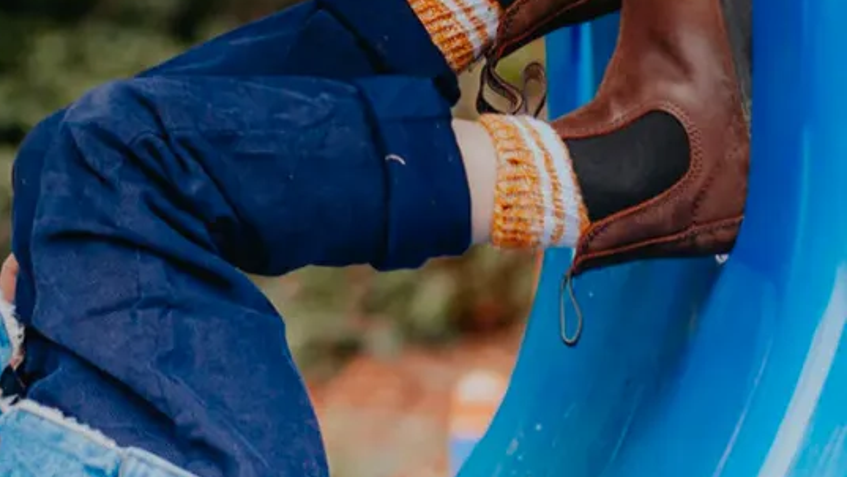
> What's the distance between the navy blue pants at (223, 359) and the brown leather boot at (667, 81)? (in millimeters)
My estimate is 251 mm.
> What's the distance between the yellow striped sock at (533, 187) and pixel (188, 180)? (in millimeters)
My estimate is 160 mm.
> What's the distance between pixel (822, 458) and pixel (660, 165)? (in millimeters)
My estimate is 211 mm.
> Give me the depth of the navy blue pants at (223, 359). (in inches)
Roughly 54.1 in from the viewpoint.
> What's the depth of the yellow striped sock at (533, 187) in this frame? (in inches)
About 54.4 in.
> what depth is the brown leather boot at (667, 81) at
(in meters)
Roughly 1.416 m from the viewpoint.
